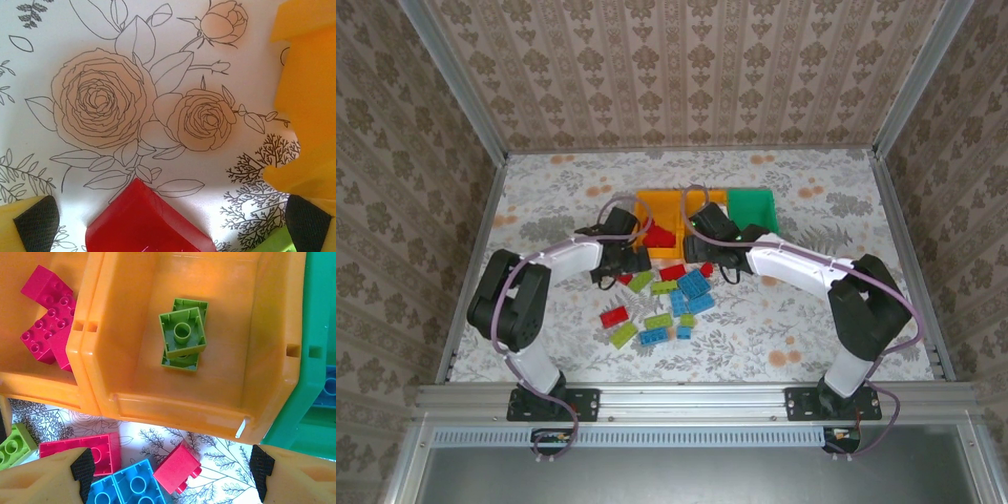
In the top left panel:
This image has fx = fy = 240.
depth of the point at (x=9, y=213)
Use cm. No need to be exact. 8
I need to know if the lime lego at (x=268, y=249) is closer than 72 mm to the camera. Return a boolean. False
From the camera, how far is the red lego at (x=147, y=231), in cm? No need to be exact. 9
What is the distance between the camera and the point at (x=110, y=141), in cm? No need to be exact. 10
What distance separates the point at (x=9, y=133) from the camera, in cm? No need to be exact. 9
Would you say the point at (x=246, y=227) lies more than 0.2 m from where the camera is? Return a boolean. False
